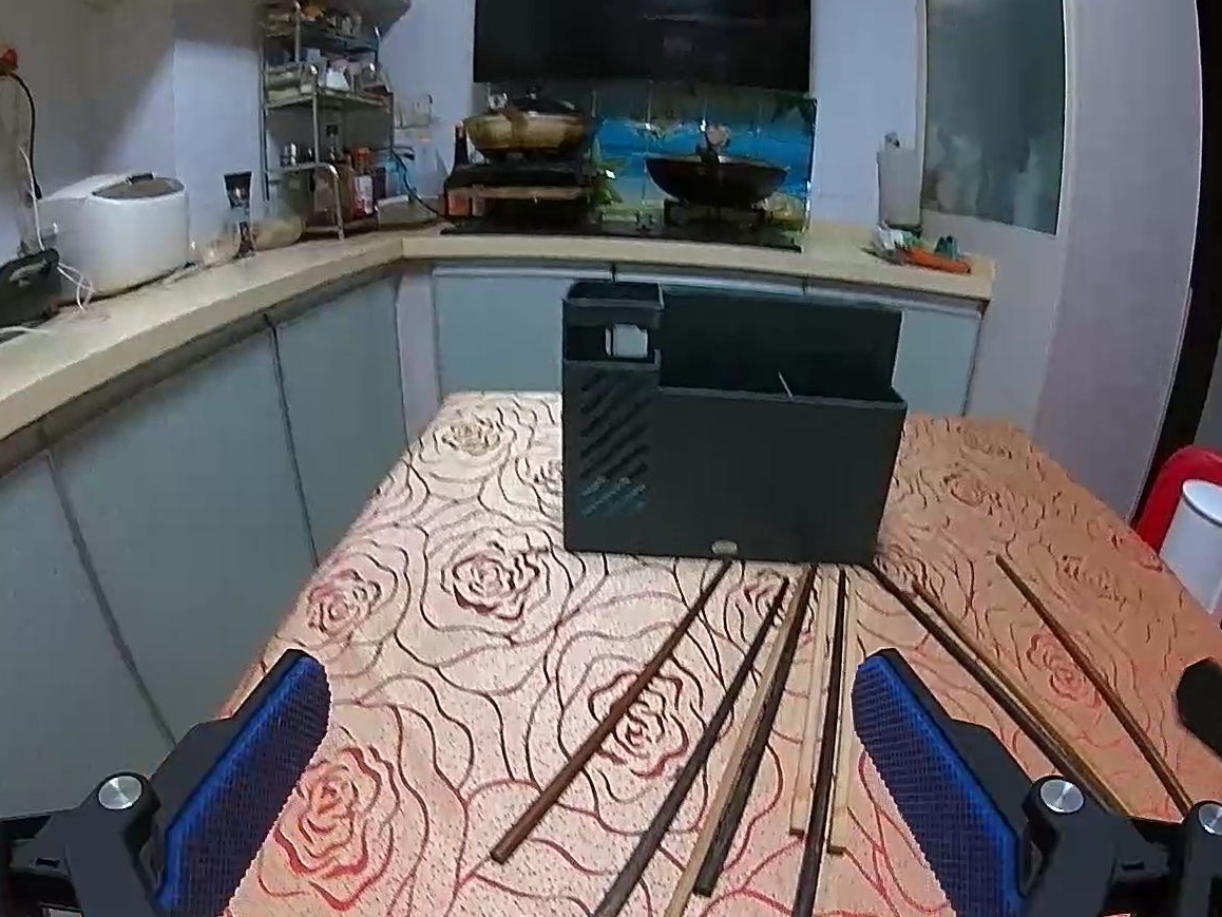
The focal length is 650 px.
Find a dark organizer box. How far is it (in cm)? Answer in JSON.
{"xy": [724, 422], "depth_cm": 37.2}
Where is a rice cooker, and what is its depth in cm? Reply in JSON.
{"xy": [114, 227], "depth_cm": 79.6}
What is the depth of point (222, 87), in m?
1.05
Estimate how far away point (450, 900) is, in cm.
20.3
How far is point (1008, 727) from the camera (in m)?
0.27
